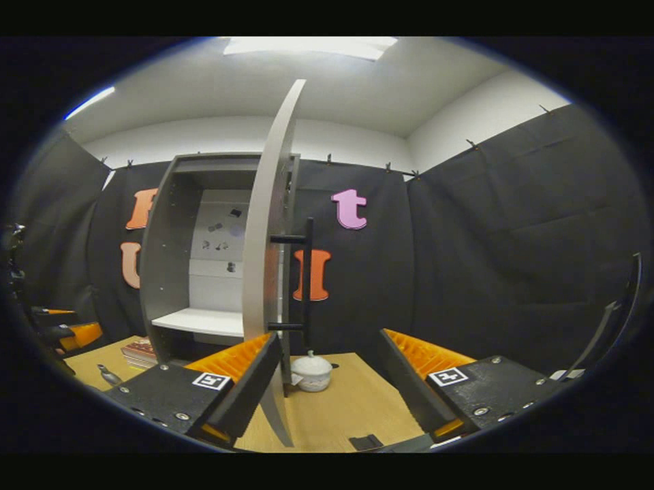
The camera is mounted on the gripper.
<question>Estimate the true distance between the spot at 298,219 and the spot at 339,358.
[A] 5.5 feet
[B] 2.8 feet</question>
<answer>[B] 2.8 feet</answer>
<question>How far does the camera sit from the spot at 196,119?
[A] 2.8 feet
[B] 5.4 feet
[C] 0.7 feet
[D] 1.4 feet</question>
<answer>[B] 5.4 feet</answer>
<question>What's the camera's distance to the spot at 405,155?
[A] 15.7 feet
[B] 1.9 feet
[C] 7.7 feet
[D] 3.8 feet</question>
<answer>[C] 7.7 feet</answer>
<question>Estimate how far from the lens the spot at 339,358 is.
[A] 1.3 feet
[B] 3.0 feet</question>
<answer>[B] 3.0 feet</answer>
